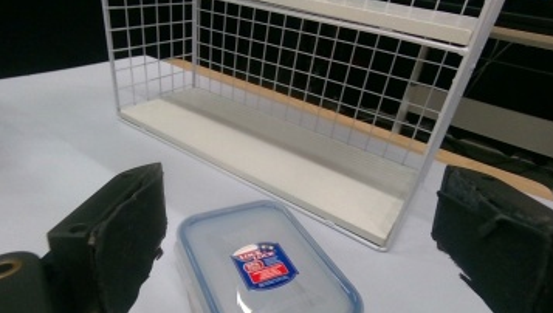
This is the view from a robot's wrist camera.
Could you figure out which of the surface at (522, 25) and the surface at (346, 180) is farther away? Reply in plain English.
Comparing the surface at (522, 25) with the surface at (346, 180), the object at greater depth is the surface at (522, 25).
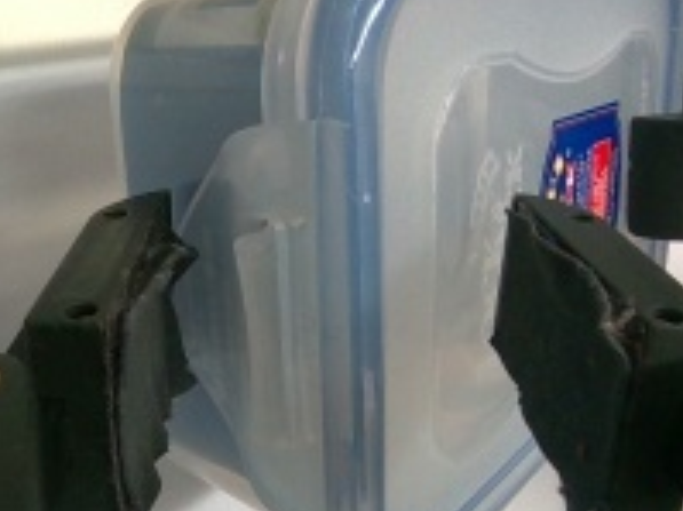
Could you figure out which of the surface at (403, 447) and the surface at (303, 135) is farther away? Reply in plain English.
Comparing the surface at (403, 447) with the surface at (303, 135), the object at greater depth is the surface at (403, 447).
